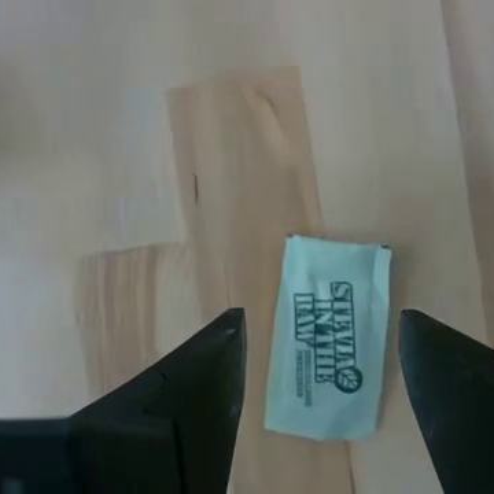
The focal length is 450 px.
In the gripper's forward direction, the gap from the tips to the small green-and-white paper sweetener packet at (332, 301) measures 26 mm.
